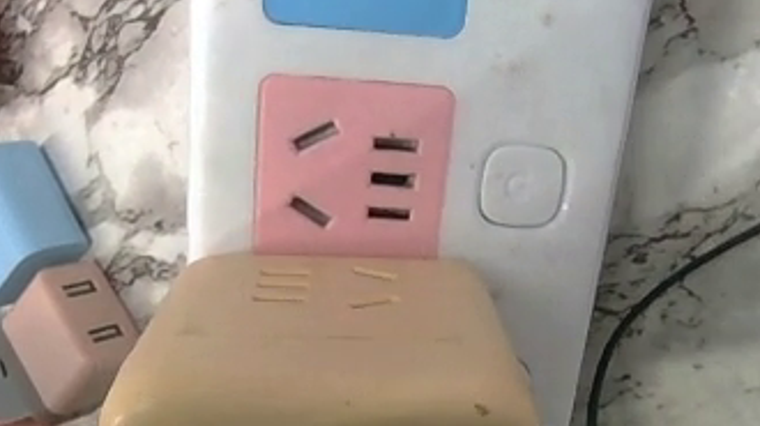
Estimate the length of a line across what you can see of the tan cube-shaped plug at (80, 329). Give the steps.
Real size ≈ 4.0 cm
Edge pixels: (26, 375), (116, 300)
Size in pixels = √((116 - 26)² + (375 - 300)²) = 117 px
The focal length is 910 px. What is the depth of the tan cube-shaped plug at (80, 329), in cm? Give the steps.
Distance from the camera = focal length × real size / size in pixels = 910 × 4.0 / 117 = 31.1 cm
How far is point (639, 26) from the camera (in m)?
0.145
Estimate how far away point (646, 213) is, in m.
0.189
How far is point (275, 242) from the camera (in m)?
0.157
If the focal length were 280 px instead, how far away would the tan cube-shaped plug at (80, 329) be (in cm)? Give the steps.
Distance from the camera = focal length × real size / size in pixels = 280 × 4.0 / 117 = 9.6 cm
